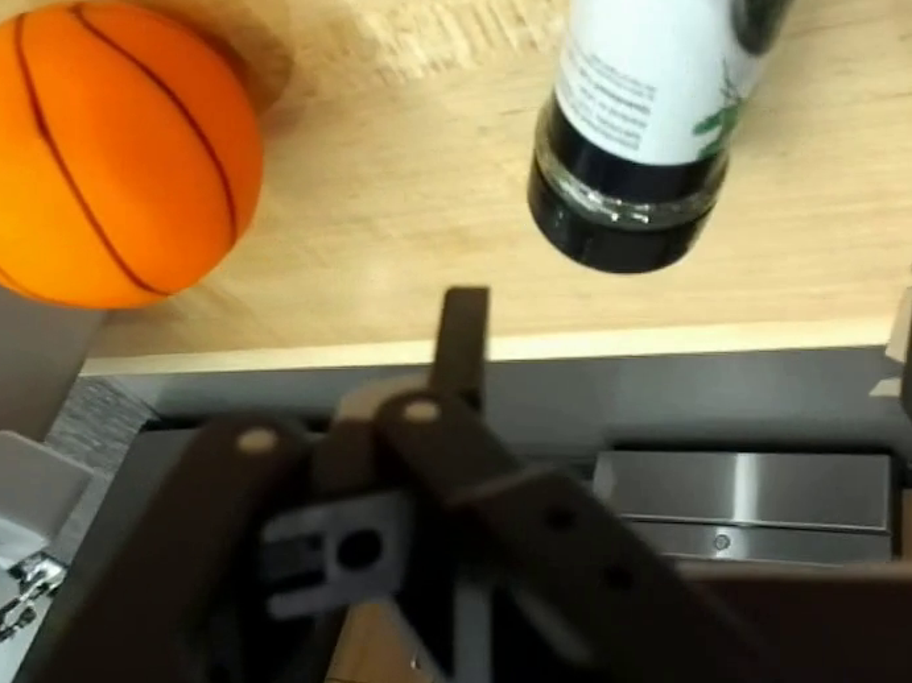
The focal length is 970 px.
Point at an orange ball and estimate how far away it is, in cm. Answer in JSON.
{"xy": [93, 157], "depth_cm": 23.8}
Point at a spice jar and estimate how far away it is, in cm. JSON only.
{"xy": [664, 12], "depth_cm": 17.8}
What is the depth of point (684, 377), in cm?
228.5
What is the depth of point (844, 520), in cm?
231.0
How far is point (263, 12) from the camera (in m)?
0.281
